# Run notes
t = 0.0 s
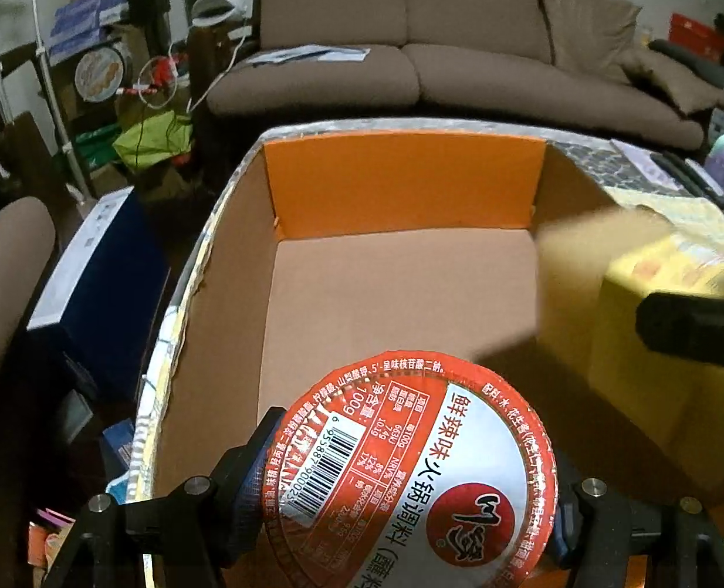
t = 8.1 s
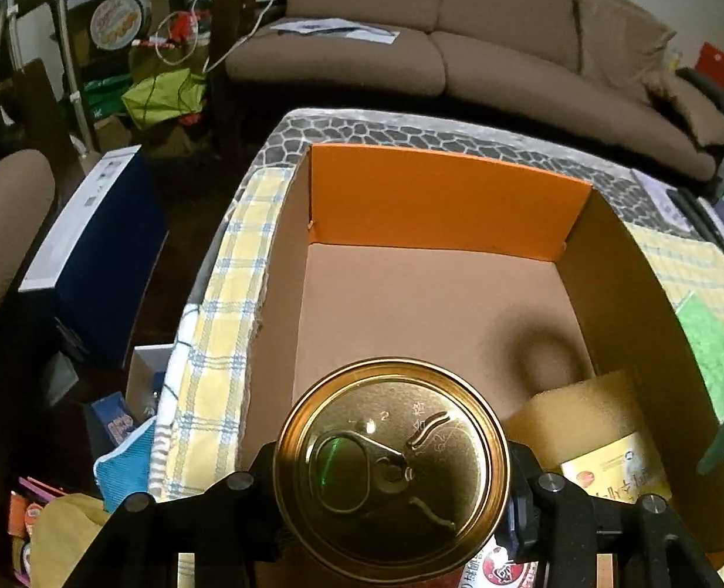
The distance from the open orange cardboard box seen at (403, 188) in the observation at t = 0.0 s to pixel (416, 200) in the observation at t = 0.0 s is 0.6 in.
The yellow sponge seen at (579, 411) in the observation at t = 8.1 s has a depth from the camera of 6.3 in.
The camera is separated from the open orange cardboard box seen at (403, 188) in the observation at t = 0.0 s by 11.2 in.
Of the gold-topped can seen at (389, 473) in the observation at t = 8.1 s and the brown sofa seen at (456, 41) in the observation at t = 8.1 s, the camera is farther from the brown sofa.
